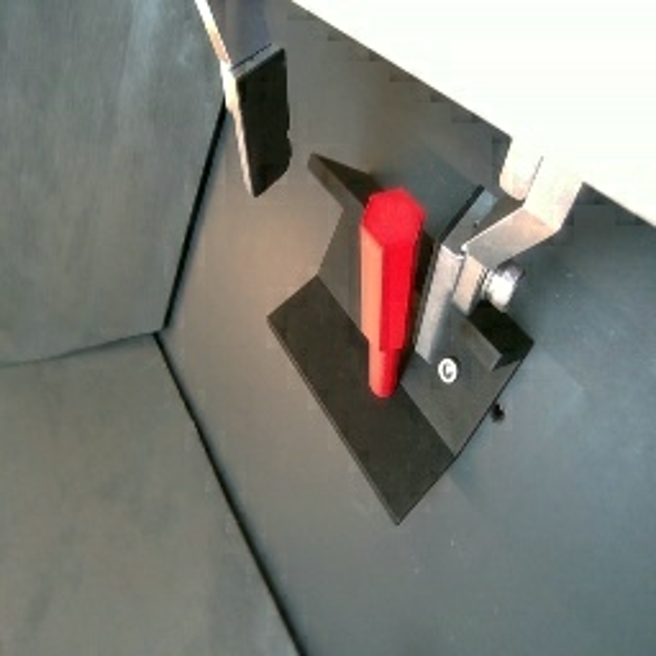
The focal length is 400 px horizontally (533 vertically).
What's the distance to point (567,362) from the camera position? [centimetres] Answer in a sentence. In camera coordinates, point (567,362) has a depth of 17.5 centimetres.
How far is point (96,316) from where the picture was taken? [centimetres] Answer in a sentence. Point (96,316) has a depth from the camera of 40.4 centimetres.
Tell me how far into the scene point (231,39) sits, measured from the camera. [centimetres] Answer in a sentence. Point (231,39) lies at roughly 13.3 centimetres from the camera.
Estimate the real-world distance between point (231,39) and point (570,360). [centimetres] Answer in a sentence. distance from point (231,39) to point (570,360) is roughly 16.8 centimetres
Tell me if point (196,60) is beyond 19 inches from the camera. no
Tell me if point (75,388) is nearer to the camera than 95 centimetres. yes
